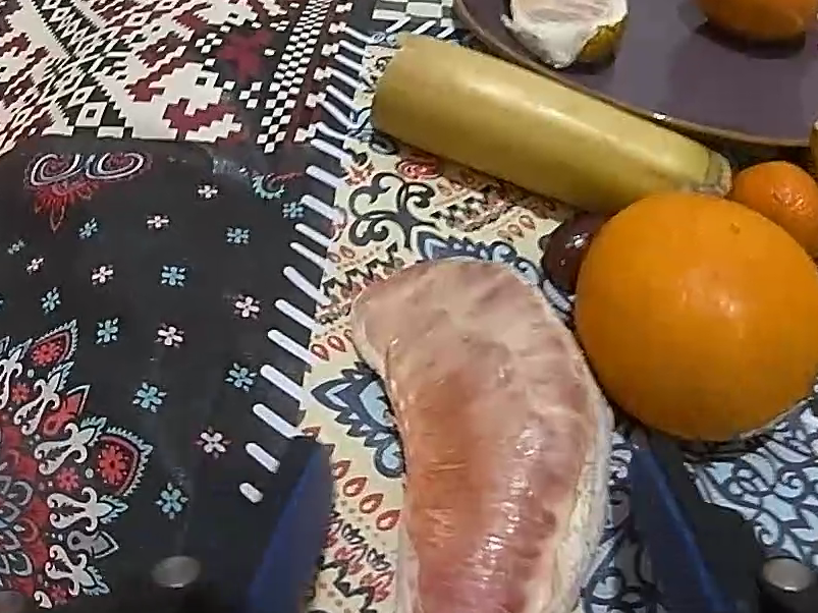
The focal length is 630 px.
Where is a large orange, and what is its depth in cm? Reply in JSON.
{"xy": [704, 314], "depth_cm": 12.1}
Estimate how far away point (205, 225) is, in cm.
15.6
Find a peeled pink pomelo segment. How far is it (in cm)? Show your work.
Pixel: (485, 461)
Edge pixels: (401, 487), (609, 459)
Span in pixels = sqrt((609 - 401)**2 + (487 - 459)**2) = 210 px
True span ~ 4.1 cm
Distance from the camera = focal length * true span / span in pixels = 630 * 4.1 / 210 = 12.3 cm
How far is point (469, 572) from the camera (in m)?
0.10
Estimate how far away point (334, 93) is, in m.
0.20
